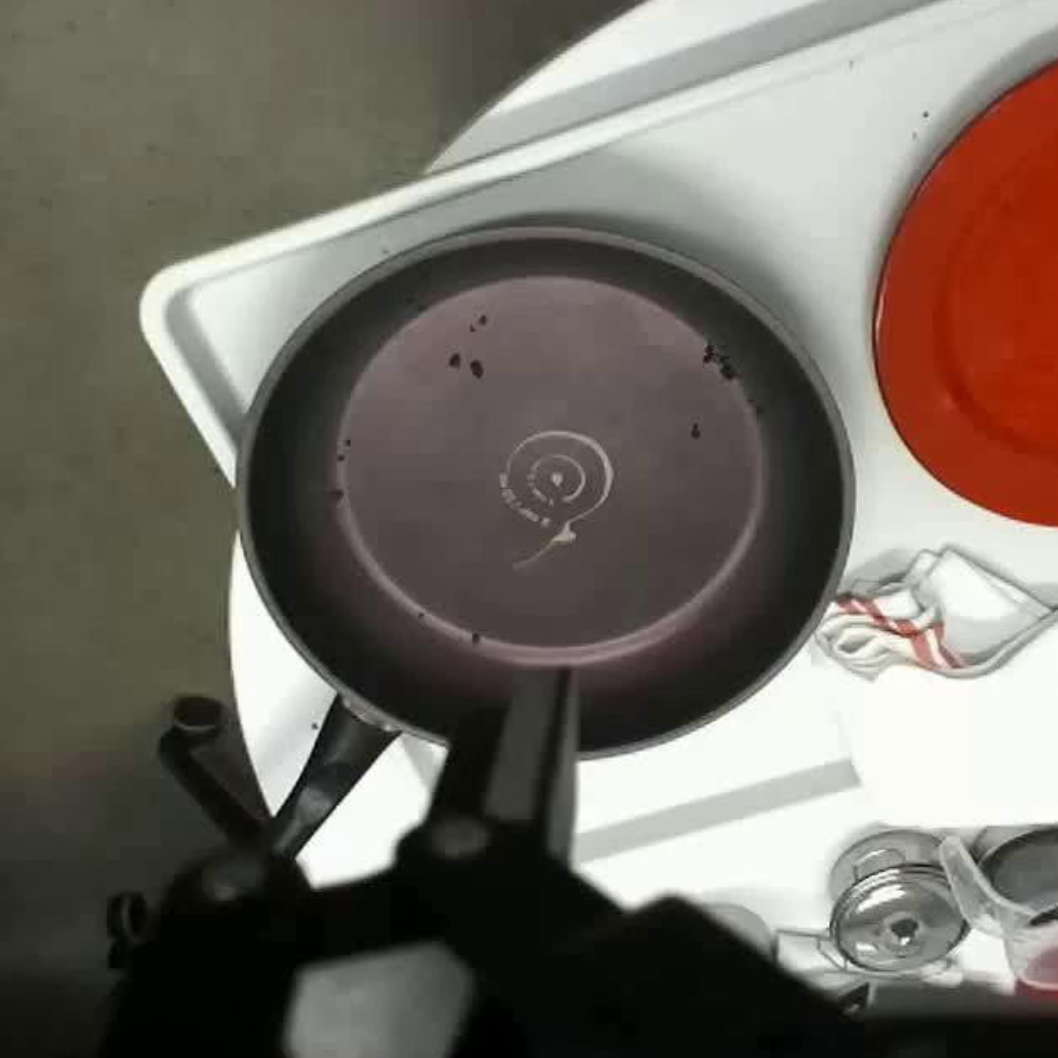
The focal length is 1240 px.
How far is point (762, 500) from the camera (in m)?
0.69
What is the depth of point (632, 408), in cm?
66.0
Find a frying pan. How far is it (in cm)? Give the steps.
Position in the image: (544, 462)
Edge pixels: (255, 582), (830, 402)
Apparent size = sqrt((830 - 255)**2 + (582 - 402)**2) = 603 px
True size ~ 31.4 cm
Depth = focal length * true size / apparent size = 1240 * 31.4 / 603 = 64.6 cm
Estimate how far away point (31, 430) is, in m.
1.43
